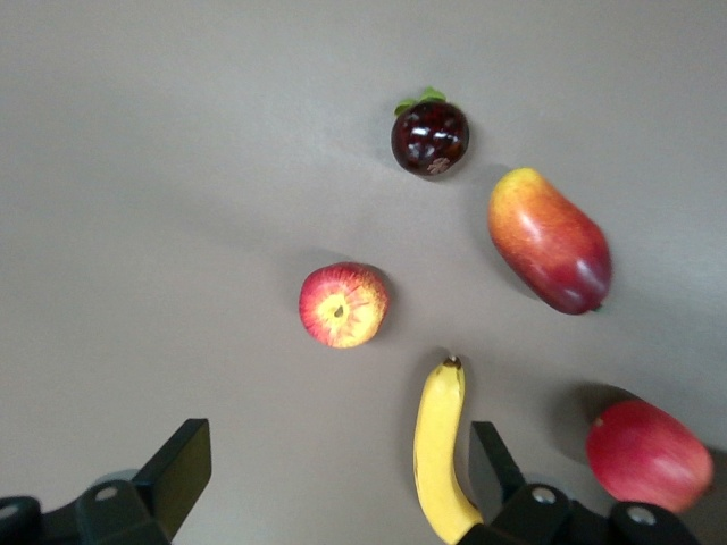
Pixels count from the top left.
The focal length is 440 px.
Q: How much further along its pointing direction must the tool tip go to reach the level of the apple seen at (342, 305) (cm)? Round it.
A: 19 cm.
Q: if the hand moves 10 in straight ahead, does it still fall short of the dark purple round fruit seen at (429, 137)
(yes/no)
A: No.
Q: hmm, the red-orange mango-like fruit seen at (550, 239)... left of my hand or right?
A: Right.
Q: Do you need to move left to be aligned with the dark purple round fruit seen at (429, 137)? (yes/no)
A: No.
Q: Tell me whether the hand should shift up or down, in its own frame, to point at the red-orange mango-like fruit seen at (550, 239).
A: Up.
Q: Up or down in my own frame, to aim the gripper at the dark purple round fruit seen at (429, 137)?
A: Up.
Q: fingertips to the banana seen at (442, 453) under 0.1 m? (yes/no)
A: No.
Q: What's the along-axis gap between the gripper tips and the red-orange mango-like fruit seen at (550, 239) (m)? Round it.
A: 0.16 m.
